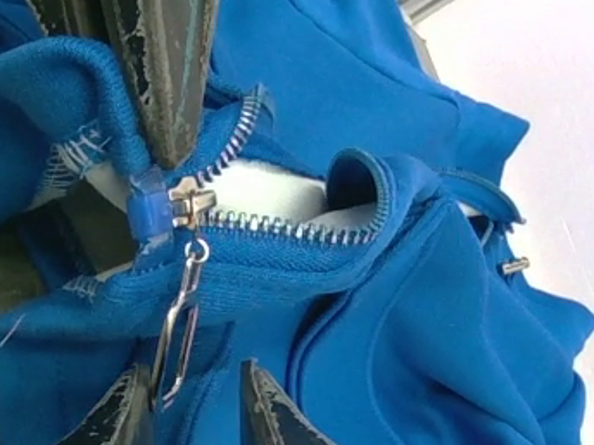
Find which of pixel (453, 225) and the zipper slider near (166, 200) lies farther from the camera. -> pixel (453, 225)
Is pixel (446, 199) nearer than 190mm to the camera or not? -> no
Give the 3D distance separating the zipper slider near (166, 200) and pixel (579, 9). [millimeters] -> 735mm
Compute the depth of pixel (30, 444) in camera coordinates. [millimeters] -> 169mm
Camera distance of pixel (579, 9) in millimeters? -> 778mm
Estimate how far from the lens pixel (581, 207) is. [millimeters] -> 724mm
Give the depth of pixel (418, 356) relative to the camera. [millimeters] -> 341mm
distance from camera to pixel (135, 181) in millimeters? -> 128mm
